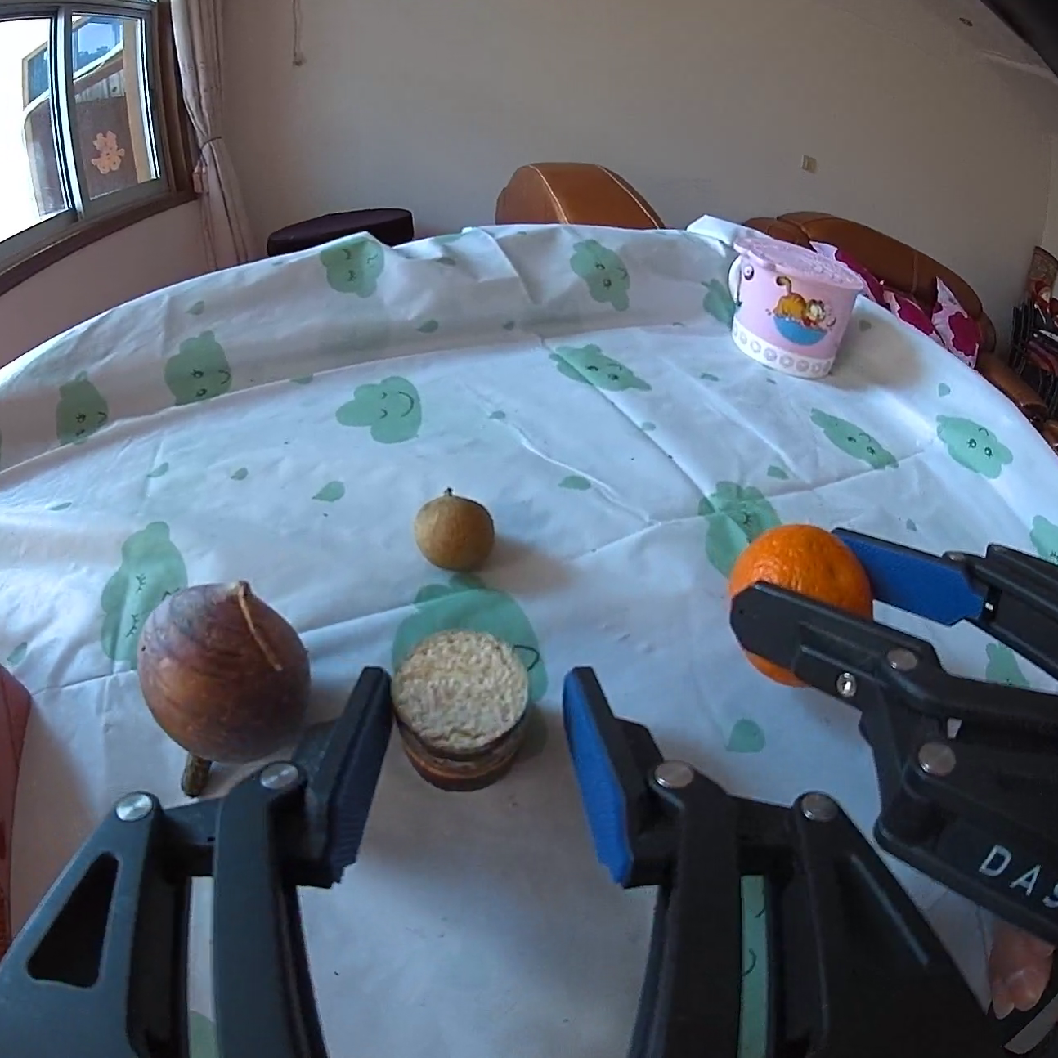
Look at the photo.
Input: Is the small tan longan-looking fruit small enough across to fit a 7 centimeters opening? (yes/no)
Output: Yes.
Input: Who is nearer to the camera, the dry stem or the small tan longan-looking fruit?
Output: dry stem
